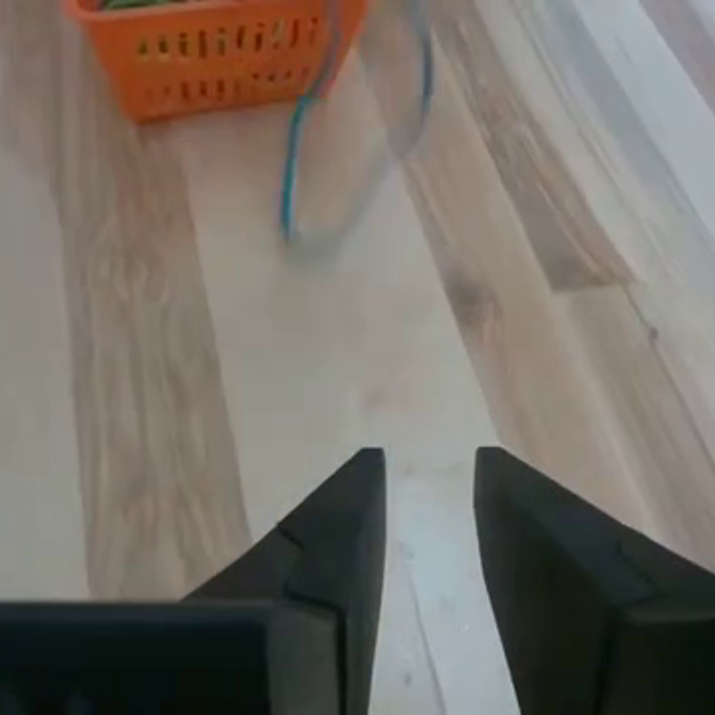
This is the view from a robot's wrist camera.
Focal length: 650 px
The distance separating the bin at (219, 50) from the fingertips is 20 cm.
